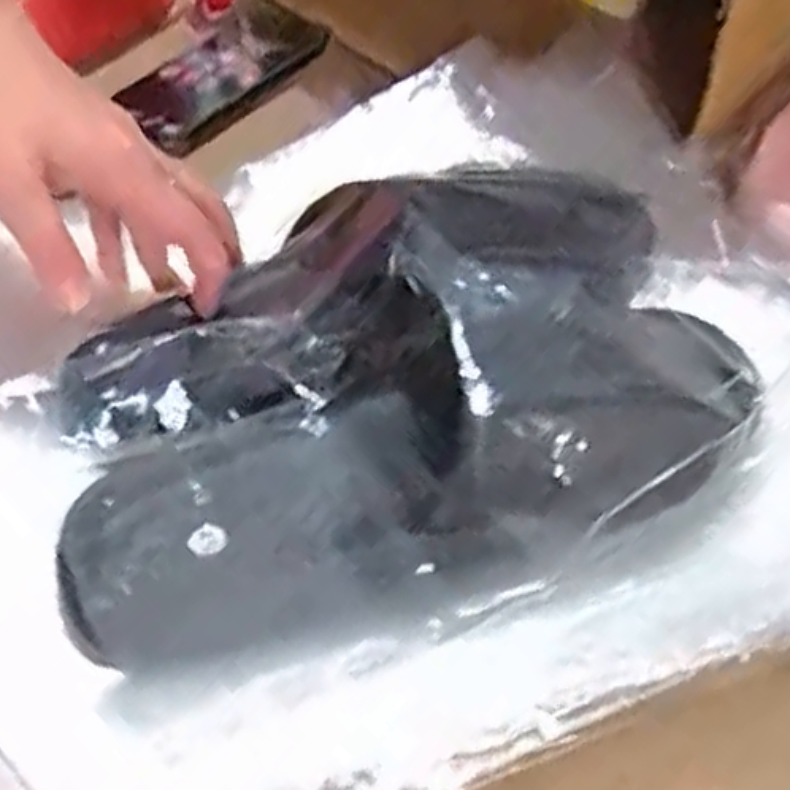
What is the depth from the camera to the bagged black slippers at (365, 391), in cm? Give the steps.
Edge pixels: (56, 557), (759, 377)
Physical size parallel to the image plane ≈ 27.0 cm
Apparent size = √((759 − 56)² + (557 − 377)²) = 726 px
Focal length ≈ 1060 px
Depth = focal length × physical size / apparent size = 1060 × 27.0 / 726 = 39.4 cm
